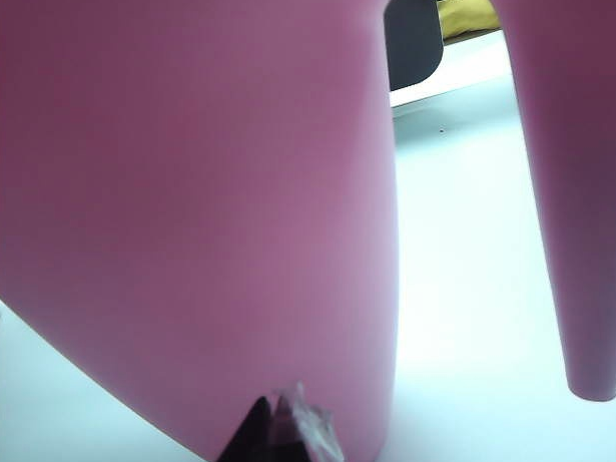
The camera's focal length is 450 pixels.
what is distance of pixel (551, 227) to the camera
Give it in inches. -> That's 4.0 inches.
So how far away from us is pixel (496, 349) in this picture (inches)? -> I'd say 8.4 inches.
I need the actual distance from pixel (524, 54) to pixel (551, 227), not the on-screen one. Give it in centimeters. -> Around 3.9 centimeters, point to point.
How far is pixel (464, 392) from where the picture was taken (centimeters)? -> 20.1 centimeters, roughly.
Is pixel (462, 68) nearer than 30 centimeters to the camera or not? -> no
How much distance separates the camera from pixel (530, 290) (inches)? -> Roughly 9.3 inches.
